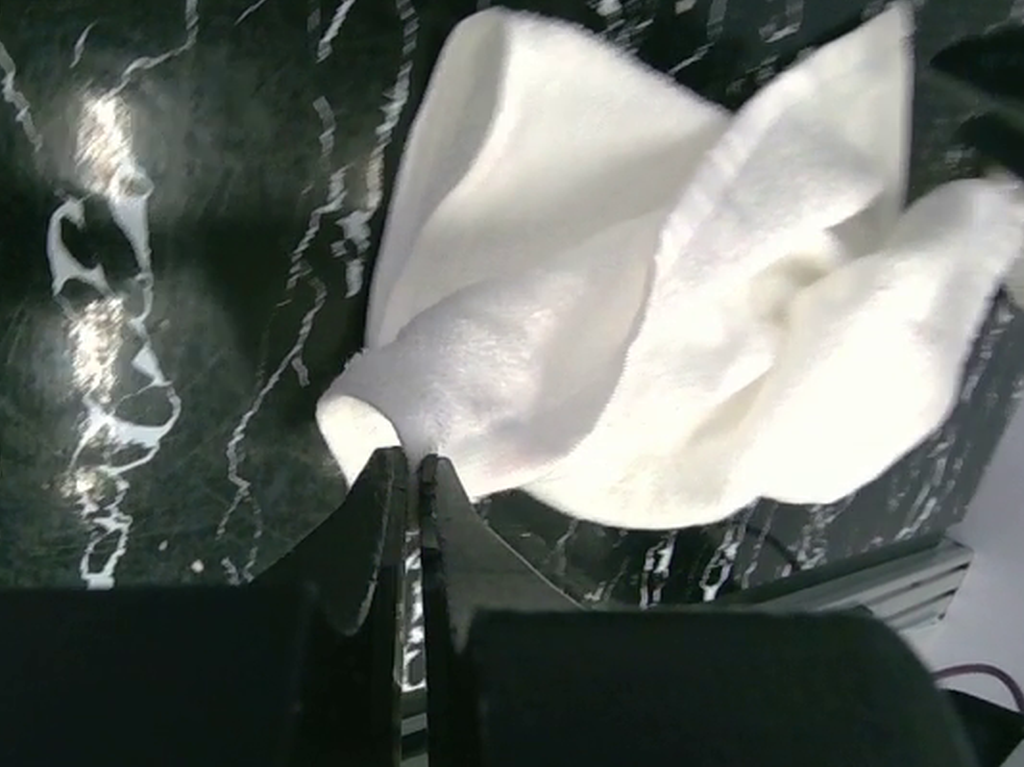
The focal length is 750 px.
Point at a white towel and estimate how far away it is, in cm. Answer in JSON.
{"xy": [659, 310], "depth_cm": 25.8}
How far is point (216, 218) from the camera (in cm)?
20.4
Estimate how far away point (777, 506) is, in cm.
45.3
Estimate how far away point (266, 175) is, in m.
0.207
